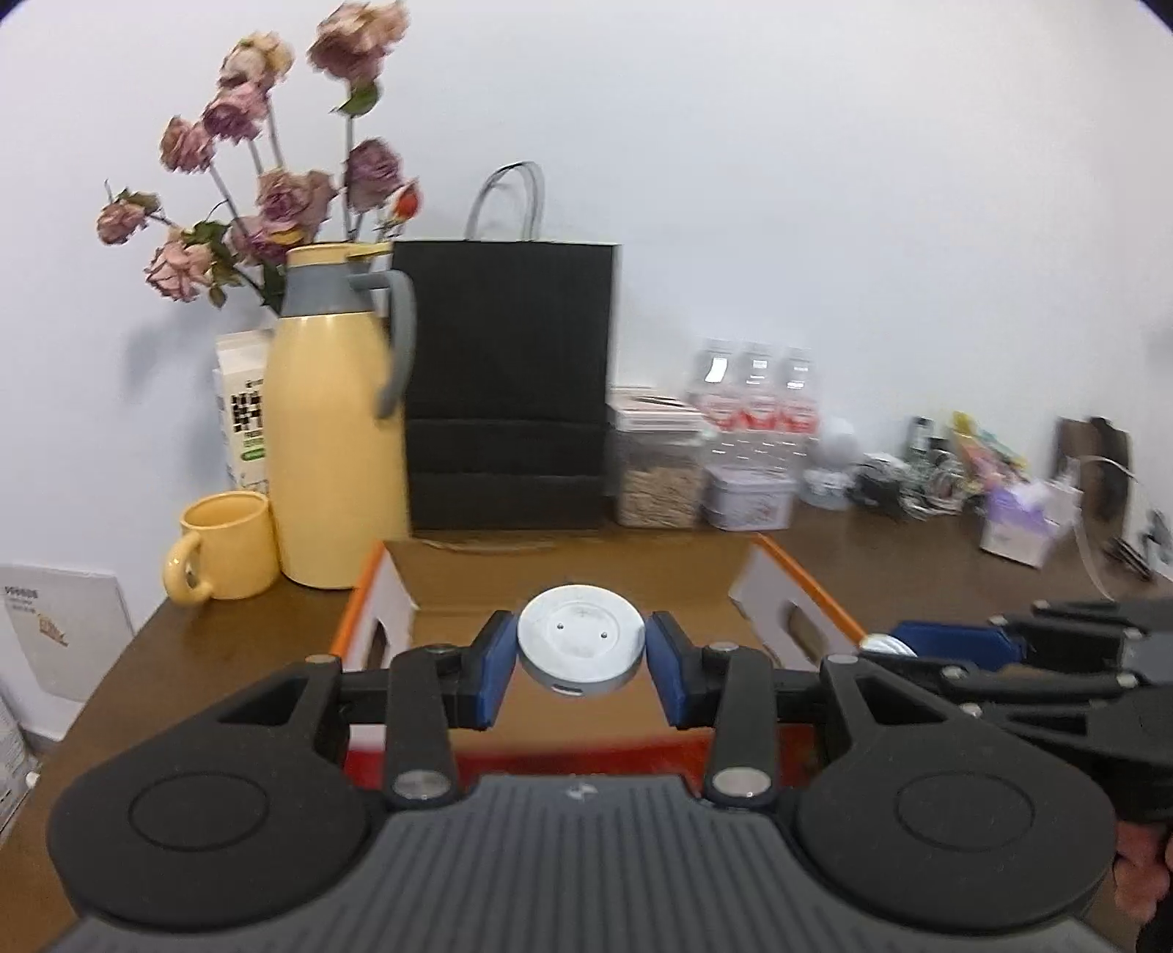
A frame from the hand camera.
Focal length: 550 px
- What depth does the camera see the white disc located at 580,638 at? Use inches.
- roughly 5.2 inches
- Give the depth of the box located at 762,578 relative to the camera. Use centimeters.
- roughly 45.4 centimeters
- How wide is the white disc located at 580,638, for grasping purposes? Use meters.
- roughly 0.031 meters
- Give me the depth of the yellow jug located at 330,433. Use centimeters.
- roughly 43.3 centimeters
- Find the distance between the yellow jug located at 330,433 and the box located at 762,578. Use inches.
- roughly 15.5 inches
